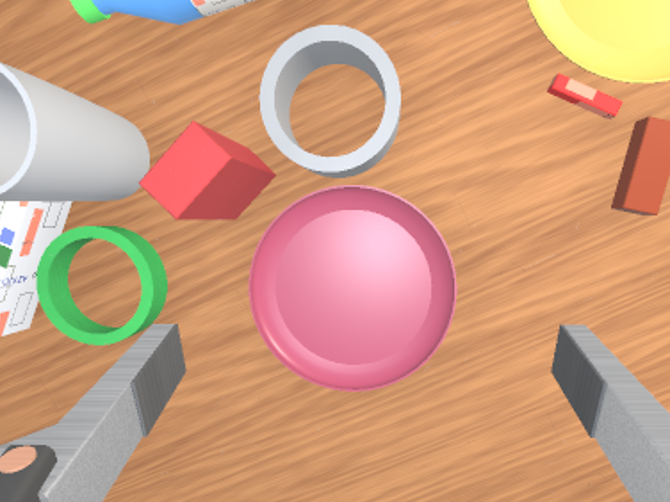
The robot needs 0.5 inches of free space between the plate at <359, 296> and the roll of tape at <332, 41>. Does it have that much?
No
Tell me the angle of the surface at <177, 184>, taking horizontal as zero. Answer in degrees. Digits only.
0
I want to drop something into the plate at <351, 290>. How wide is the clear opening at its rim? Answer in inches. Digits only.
6.3
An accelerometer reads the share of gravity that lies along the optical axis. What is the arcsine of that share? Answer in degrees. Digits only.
82
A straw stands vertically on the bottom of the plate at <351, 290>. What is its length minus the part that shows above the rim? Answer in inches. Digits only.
0.5
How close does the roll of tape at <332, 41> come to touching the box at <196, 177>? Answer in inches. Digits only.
0.7
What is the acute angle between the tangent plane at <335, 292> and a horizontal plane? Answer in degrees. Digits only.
0
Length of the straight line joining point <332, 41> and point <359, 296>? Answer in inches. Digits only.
7.3
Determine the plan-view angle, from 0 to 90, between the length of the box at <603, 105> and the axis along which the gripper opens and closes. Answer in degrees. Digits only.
24
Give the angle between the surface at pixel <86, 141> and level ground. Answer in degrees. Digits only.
88
